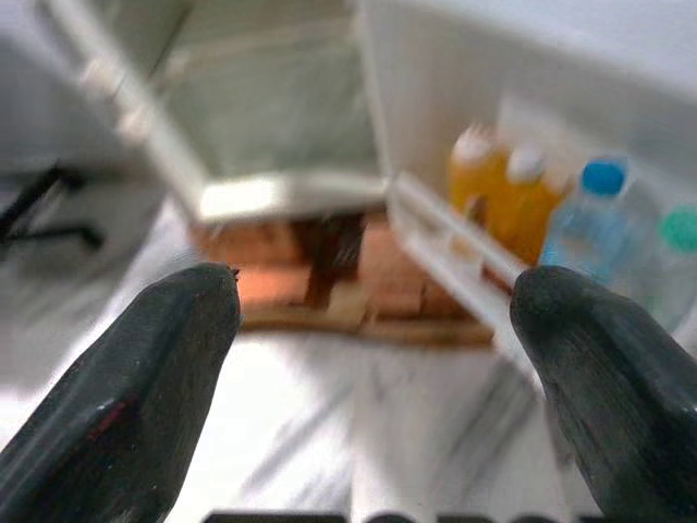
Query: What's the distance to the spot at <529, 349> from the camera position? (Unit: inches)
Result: 3.8 inches from the camera.
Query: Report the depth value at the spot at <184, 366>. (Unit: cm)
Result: 7.1 centimetres from the camera.
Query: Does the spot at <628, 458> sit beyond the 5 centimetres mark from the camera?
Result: yes
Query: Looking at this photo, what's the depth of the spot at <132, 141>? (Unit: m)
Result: I'd say 0.662 metres.
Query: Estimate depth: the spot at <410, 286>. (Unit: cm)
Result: 77.2 centimetres.
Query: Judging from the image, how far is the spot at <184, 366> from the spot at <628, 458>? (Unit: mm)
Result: Around 70 millimetres.
